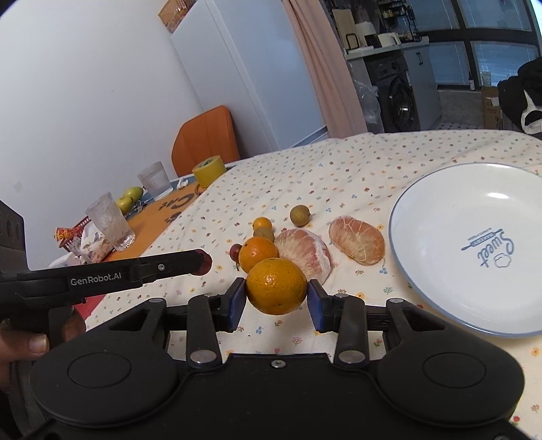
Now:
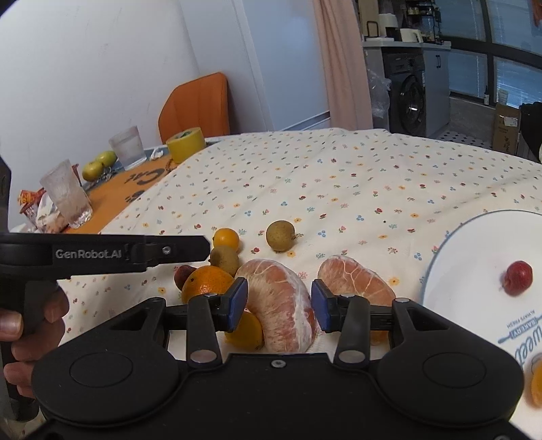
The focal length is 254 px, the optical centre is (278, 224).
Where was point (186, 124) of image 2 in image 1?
[199, 156]
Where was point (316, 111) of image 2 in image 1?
[315, 127]
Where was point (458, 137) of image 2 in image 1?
[452, 127]
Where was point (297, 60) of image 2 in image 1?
[290, 84]
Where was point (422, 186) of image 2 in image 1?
[399, 168]
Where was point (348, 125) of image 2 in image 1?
[345, 135]
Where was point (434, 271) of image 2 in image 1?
[398, 208]
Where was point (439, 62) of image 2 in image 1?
[421, 59]
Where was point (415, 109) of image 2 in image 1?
[406, 109]
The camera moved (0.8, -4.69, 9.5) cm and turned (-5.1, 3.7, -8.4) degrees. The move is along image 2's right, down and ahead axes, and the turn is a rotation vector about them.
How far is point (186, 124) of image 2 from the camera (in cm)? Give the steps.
Same point in image 1: (199, 156)
Lens distortion: too large to triangulate
Depth: about 109.7 cm
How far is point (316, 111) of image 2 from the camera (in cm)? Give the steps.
Same point in image 1: (315, 127)
Lens distortion: too large to triangulate
Depth: about 104.9 cm
